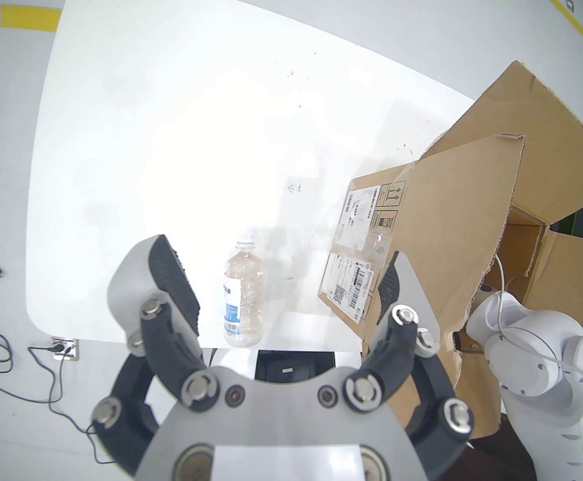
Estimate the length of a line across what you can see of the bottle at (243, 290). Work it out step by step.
True size ~ 18.3 cm
Opposite edges: (243, 235), (243, 346)
Size in pixels = 346 - 235 = 111 px
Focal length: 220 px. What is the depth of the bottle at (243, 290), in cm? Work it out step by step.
Distance = focal length * true size / size in pixels = 220 * 18.3 / 111 = 36.3 cm
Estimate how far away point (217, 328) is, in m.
0.391
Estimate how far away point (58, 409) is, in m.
0.882
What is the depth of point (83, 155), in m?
0.307
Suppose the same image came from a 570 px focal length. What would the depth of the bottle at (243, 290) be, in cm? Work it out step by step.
Distance = focal length * true size / size in pixels = 570 * 18.3 / 111 = 94.0 cm
